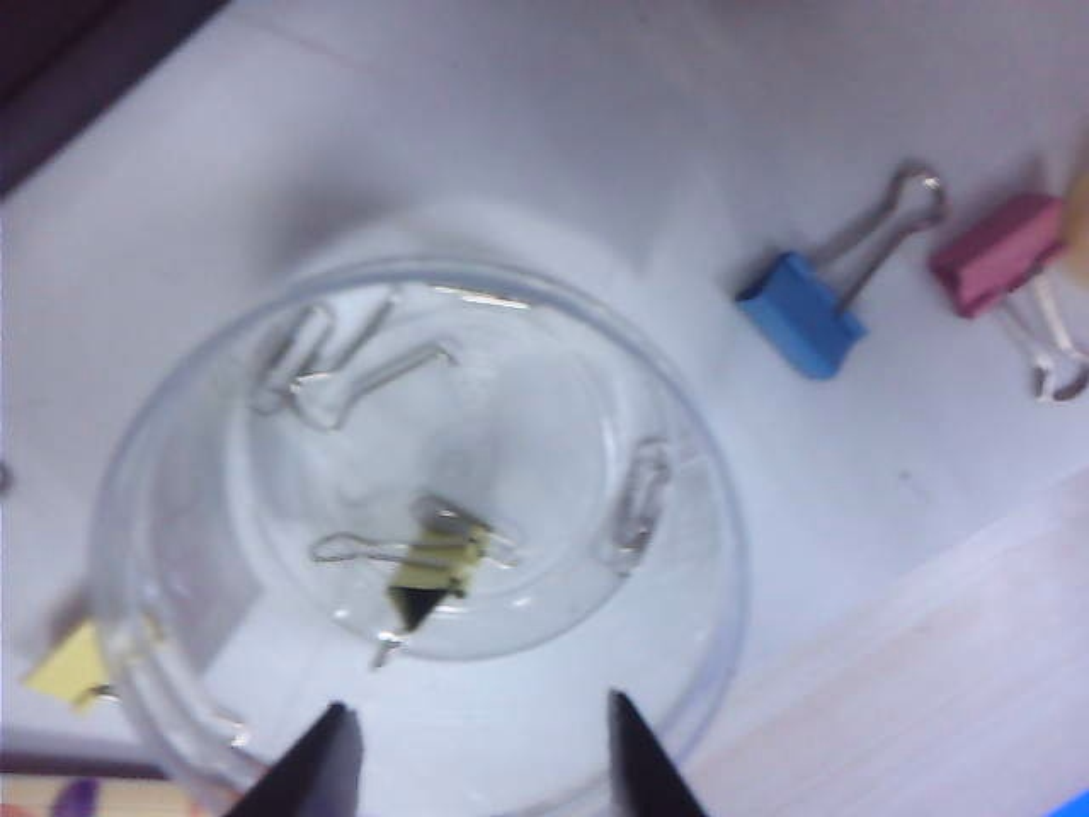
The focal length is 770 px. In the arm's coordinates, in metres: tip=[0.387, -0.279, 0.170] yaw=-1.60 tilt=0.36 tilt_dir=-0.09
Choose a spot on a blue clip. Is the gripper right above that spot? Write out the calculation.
Blue clip: pixel (807, 322)
Where the gripper would land: (510, 518)
Gap right in the image ≈ 0.064 m
Gap up in the image ≈ 0.048 m
Image right, in the arm's axes = (cos(yaw), sin(yaw)) = (cos(-1.60), sin(-1.60)) = (-0.029, -1.000)
Image up, in the arm's axes = (-sin(yaw), cos(yaw)) = (1.000, -0.029)
Move = gap right · image right + gap up · image up = 0.064 · (-0.029, -1.000) + 0.048 · (1.000, -0.029) = (0.046, -0.065) m
New position = tip + move = (0.387, -0.279) + (0.046, -0.065) = (0.433, -0.344) m
Length of the move = √(0.046² + (-0.065)²) = 0.080 m
Lined up (within 0.02 m)? 0.080 ≥ 0.02, so no
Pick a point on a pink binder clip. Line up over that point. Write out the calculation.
Pink binder clip: pixel (1008, 247)
Where the gripper would land: (510, 518)
Gap right in the image ≈ 0.104 m
Gap up in the image ≈ 0.064 m
Image right, in the arm's axes = (cos(yaw), sin(yaw)) = (cos(-1.60), sin(-1.60)) = (-0.029, -1.000)
Image up, in the arm's axes = (-sin(yaw), cos(yaw)) = (1.000, -0.029)
Move = gap right · image right + gap up · image up = 0.104 · (-0.029, -1.000) + 0.064 · (1.000, -0.029) = (0.061, -0.106) m
New position = tip + move = (0.387, -0.279) + (0.061, -0.106) = (0.448, -0.385) m
Length of the move = √(0.061² + (-0.106)²) = 0.122 m
Lined up already (within 0.02 m)? 0.122 ≥ 0.02, so no
